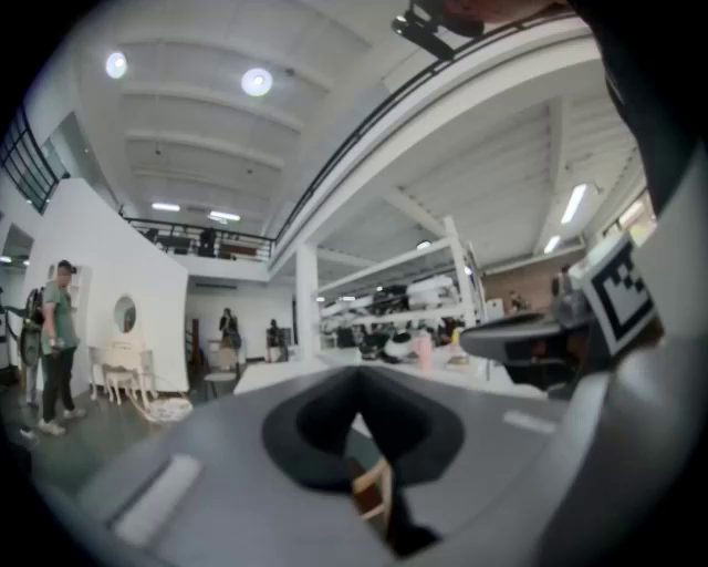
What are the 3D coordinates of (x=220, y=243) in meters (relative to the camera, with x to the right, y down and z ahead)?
(-3.595, -1.096, 3.684)

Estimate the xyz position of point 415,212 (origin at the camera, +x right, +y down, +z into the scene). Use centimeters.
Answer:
(79.4, -94.3, 201.0)

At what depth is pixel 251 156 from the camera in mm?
3705

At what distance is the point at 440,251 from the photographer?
1.053 m

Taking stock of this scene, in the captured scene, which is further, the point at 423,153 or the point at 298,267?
the point at 298,267

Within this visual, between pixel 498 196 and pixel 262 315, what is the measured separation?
20.046ft

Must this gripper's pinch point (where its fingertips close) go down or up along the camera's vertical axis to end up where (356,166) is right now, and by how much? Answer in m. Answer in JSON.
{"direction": "up", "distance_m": 1.270}

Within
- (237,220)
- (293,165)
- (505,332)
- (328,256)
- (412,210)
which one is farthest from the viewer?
(237,220)

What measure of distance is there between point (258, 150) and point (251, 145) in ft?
0.788

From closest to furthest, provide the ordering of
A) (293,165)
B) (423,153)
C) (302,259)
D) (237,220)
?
1. (423,153)
2. (302,259)
3. (293,165)
4. (237,220)

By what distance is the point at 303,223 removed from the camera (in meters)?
2.376

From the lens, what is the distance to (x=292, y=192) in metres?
4.695

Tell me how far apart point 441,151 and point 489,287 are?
5.121 m

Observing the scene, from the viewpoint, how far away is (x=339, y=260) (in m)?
3.419

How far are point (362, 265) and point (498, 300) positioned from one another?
426.7cm

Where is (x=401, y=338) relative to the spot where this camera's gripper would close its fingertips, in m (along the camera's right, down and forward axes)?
(0.391, 0.417, 1.258)

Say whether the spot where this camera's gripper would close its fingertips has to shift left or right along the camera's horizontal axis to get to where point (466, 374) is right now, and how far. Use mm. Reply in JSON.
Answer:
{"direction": "right", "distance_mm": 665}

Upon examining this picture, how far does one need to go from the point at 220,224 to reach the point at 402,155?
7608mm

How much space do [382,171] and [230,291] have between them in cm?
496.9

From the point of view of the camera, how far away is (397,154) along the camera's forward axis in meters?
1.117

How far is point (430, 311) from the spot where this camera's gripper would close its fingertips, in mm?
982

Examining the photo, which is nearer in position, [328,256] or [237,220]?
[328,256]

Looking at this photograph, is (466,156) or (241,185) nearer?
(466,156)

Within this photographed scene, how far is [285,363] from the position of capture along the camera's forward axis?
1469 millimetres

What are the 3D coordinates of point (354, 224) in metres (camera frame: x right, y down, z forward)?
(-0.004, -0.940, 2.526)

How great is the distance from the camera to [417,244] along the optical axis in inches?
129.03

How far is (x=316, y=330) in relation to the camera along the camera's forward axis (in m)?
2.284
